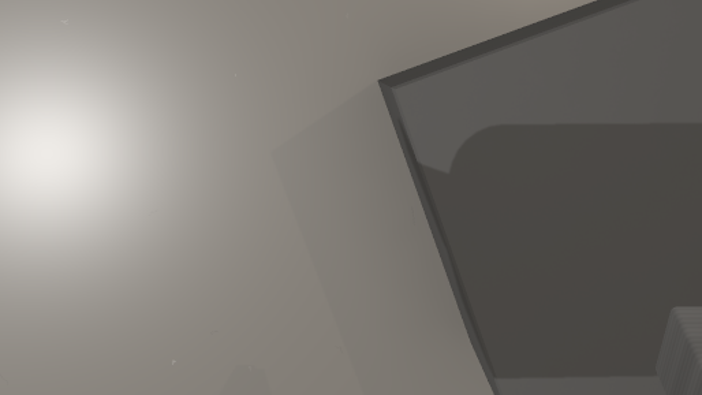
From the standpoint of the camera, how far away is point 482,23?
0.998 ft

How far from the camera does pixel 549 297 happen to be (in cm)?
22.4

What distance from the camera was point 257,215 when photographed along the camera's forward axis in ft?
1.04

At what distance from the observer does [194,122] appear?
1.018 feet

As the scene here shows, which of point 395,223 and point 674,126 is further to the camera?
point 395,223

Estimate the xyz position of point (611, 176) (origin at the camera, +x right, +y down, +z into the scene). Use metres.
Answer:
(0.074, -0.006, 0.218)

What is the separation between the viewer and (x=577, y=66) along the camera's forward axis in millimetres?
212

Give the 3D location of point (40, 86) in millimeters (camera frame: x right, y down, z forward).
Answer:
(-121, -43, 307)

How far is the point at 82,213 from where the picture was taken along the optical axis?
316 mm

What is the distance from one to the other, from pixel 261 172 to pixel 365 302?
6.9cm

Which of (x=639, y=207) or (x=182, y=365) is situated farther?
(x=182, y=365)

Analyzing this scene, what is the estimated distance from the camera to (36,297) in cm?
32.2

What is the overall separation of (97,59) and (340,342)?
0.492ft

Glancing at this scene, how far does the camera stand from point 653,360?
22.7 centimetres

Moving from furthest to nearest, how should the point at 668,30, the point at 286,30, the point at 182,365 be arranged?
the point at 182,365 → the point at 286,30 → the point at 668,30

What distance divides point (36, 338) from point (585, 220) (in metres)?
0.23

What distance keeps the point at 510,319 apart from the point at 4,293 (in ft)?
0.69
